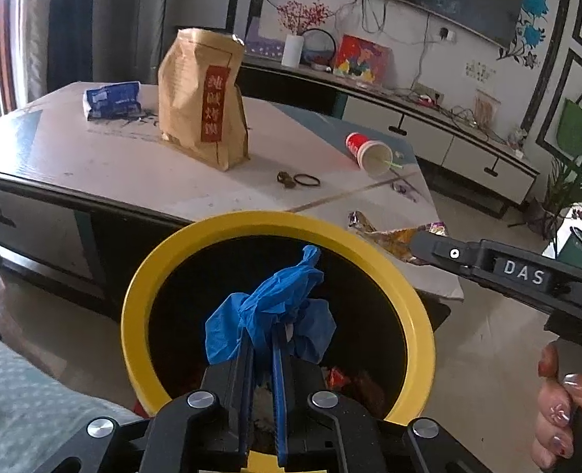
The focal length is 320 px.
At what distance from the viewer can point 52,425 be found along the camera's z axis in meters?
0.10

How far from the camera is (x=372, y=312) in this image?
1.099 ft

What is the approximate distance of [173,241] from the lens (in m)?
0.29

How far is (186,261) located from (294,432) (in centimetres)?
25.6

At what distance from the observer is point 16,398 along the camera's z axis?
102mm

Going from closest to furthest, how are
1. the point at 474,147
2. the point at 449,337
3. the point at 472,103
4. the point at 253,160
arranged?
the point at 253,160 → the point at 449,337 → the point at 474,147 → the point at 472,103

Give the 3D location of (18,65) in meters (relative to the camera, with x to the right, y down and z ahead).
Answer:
(-1.356, -0.936, 1.024)

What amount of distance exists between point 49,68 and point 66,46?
0.562 feet

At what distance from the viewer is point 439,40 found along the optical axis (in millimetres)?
1576

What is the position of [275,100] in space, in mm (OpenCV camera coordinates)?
(-71, -745, 1654)

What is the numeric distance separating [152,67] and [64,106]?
1.17 meters

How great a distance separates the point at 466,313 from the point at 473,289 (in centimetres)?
19.1

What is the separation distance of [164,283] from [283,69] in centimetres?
162.2

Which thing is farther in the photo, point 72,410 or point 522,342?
point 522,342

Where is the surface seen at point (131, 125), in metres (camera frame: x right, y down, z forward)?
(-0.384, -0.280, 0.688)

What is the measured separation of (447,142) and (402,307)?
5.368 ft

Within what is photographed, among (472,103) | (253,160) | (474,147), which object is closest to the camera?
(253,160)

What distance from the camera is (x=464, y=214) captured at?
5.793ft

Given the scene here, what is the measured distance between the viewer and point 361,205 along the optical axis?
591 mm

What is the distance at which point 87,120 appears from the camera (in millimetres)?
695

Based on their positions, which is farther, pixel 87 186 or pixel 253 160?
pixel 253 160

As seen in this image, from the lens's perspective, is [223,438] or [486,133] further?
[486,133]

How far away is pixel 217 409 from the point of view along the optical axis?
2.71 inches
